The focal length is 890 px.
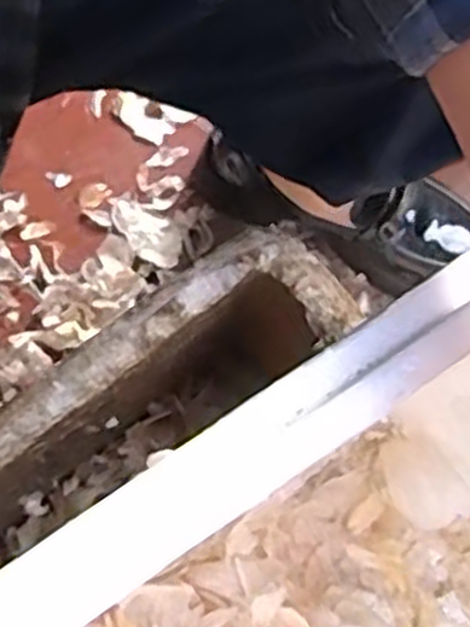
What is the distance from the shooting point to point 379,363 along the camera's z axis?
257 mm

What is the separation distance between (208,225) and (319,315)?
28.8 centimetres

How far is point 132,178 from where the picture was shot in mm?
716

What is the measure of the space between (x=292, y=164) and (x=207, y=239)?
0.817ft

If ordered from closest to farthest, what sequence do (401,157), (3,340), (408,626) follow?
(408,626) < (401,157) < (3,340)

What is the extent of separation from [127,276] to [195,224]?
0.229ft

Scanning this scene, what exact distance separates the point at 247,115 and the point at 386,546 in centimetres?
22.6

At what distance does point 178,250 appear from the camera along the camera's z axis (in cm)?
70.3

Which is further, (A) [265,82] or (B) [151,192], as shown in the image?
(B) [151,192]

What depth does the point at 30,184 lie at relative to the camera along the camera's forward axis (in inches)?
28.03

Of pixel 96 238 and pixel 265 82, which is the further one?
pixel 96 238

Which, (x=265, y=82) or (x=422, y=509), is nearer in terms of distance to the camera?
(x=422, y=509)

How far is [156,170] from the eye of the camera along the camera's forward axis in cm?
71.8

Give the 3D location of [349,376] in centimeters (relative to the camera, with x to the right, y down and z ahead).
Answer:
(3.3, 1.8, 25.9)

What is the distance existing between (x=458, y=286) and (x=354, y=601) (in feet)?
0.556

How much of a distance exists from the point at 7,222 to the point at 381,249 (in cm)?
29.4

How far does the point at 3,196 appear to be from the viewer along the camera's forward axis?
27.86 inches

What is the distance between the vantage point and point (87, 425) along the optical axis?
476 millimetres

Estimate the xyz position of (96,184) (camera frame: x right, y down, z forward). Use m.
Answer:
(-0.113, -0.105, 0.714)

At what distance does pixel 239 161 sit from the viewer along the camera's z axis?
0.648m

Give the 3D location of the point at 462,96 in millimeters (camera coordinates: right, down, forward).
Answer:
(59, -57, 230)

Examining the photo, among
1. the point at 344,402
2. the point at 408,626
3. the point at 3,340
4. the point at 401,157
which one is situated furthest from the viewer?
the point at 3,340

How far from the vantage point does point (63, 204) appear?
71.0cm
